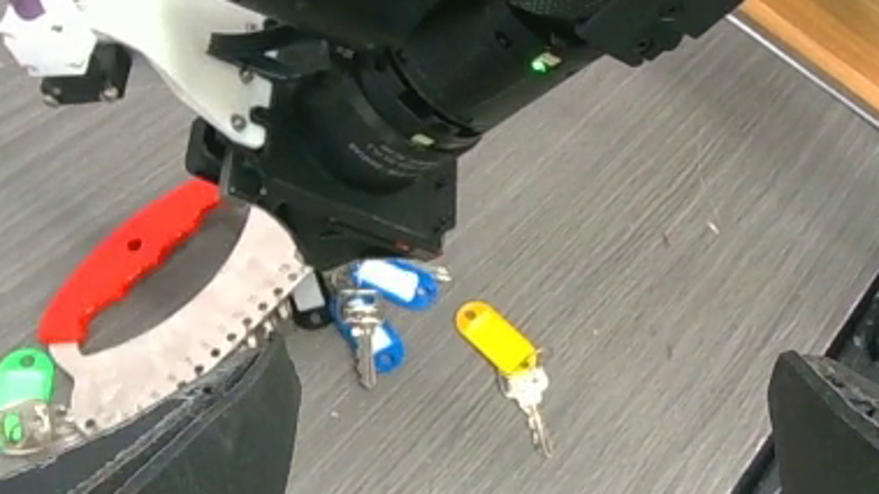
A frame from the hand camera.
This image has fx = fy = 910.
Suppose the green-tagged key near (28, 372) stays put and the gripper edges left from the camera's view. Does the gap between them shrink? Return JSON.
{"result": "yes"}

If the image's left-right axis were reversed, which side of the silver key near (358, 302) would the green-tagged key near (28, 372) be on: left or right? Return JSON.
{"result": "right"}

